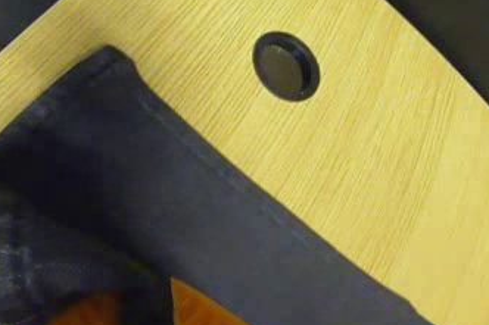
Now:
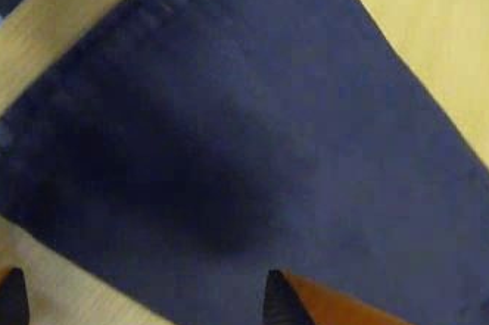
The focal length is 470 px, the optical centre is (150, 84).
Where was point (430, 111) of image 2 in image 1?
[307, 248]
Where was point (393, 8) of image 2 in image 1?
[274, 142]
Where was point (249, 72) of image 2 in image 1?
[78, 233]
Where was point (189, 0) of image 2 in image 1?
[19, 168]
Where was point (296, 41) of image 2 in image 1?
[134, 198]
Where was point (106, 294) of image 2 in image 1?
out of view
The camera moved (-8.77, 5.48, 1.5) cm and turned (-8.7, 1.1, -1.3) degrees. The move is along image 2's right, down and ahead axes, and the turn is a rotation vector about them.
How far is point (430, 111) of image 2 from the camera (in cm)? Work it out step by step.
Same point in image 1: (307, 248)
Lens distortion: too large to triangulate
Depth by eye ≈ 25.6 cm
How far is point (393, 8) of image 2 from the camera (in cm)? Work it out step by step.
Same point in image 1: (274, 142)
Lens distortion: too large to triangulate
Depth by eye ≈ 27.3 cm
